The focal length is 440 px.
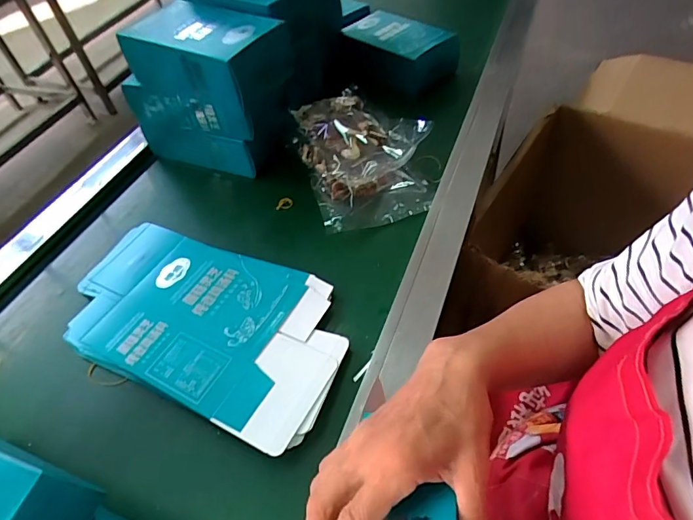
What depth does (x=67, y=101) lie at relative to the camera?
1869 mm

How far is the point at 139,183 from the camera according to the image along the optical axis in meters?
0.714

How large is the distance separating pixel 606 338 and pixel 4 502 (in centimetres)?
46.8

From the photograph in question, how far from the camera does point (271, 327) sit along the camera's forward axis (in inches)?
21.81

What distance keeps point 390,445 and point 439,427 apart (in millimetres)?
31

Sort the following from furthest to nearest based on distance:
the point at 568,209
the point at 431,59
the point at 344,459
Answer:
the point at 568,209
the point at 431,59
the point at 344,459

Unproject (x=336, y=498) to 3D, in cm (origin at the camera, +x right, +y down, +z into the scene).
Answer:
(-0.6, 14.0, 26.0)

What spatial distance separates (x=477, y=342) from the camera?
0.321 metres

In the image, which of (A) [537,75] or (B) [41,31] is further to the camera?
(B) [41,31]

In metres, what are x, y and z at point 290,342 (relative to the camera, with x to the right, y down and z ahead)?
(-0.068, 0.100, 0.535)

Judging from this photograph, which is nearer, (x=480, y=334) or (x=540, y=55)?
(x=480, y=334)

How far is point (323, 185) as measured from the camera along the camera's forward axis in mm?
703

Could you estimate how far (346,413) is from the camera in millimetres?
493

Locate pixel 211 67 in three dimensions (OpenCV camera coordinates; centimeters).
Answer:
(-17.0, -24.2, 55.6)

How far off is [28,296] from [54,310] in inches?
2.76

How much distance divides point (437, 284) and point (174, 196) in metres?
0.475

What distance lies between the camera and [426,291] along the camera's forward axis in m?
0.559

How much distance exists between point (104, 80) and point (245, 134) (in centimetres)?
192.2

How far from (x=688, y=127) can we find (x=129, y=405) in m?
1.116

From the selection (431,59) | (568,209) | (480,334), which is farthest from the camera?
(568,209)

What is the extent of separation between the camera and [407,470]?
245 millimetres

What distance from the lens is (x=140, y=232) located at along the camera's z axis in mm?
684

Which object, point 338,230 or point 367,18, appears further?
point 367,18
